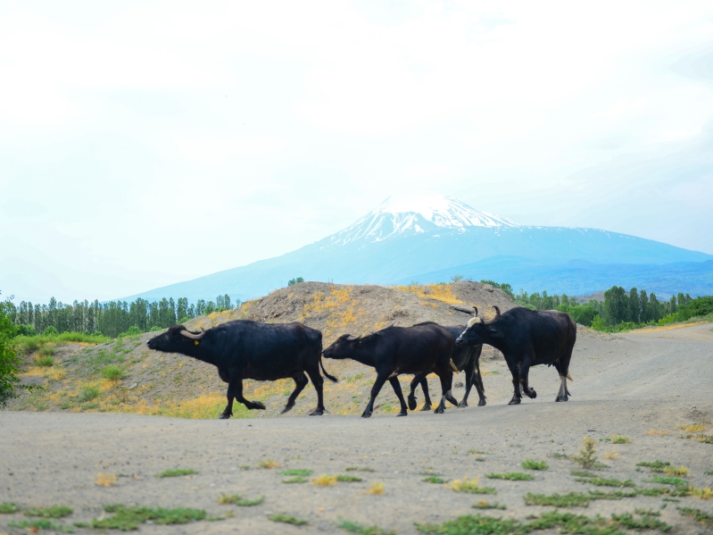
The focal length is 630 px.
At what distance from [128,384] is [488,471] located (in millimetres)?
28103

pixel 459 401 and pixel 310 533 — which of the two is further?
pixel 459 401

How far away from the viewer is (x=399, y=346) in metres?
16.2

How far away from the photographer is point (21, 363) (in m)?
39.1

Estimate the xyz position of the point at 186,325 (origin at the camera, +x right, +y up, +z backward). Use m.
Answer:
(-11.09, -3.81, -41.02)

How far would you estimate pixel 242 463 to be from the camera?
8.59 meters

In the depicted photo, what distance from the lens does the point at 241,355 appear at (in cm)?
1664

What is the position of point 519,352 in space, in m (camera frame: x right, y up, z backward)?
(4.39, -2.28, -17.11)

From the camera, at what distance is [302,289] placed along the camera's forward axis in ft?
128

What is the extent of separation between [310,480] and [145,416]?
28.3 feet

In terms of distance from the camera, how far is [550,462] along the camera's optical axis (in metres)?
10.1

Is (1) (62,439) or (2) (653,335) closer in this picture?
(1) (62,439)

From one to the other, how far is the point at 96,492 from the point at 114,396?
26589 millimetres

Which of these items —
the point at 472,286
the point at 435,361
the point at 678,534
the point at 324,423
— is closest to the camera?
the point at 678,534

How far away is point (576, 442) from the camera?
11883mm

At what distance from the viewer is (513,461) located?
32.7ft

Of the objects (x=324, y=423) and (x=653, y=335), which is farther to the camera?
(x=653, y=335)

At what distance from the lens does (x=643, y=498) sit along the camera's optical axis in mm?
8229

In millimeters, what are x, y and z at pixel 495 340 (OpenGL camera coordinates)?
(3763, -1985, -17204)

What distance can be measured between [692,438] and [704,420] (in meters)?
2.20

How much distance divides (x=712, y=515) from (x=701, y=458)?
151 inches

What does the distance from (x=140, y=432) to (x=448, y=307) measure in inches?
1014

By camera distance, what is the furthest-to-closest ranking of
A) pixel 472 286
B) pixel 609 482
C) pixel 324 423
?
pixel 472 286
pixel 324 423
pixel 609 482
